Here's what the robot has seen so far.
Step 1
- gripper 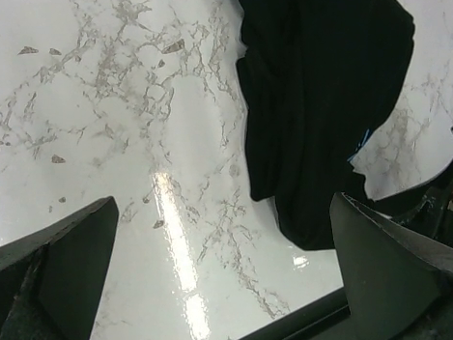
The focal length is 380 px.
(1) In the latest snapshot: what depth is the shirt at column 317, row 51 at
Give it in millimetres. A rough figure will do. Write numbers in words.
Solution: three hundred sixty millimetres
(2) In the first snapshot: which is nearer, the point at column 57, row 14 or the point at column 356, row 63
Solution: the point at column 57, row 14
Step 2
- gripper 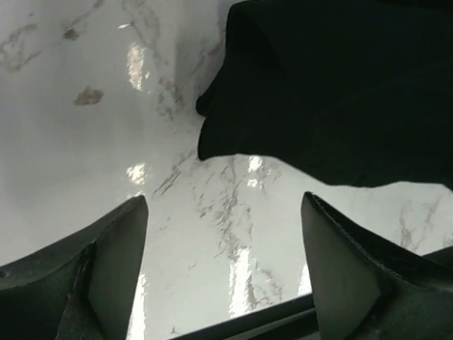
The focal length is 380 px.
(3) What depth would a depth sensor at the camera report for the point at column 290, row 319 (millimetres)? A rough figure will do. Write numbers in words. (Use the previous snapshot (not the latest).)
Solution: four hundred seventeen millimetres
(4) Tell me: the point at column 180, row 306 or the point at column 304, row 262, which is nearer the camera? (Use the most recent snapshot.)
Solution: the point at column 180, row 306
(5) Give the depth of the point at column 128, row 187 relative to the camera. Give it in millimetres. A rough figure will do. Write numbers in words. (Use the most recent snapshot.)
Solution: one hundred seventy-one millimetres
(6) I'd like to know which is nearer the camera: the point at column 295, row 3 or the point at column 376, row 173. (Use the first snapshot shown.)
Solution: the point at column 295, row 3
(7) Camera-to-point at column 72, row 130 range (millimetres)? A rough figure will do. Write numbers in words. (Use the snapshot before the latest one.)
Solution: three hundred seventeen millimetres
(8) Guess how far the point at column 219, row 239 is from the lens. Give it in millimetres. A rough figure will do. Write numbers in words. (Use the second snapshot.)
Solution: two hundred nine millimetres
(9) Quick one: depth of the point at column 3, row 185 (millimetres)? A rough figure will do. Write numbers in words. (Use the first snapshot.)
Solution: two hundred ninety-five millimetres
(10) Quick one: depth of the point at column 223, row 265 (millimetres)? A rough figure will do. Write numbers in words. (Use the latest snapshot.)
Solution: two hundred seventeen millimetres
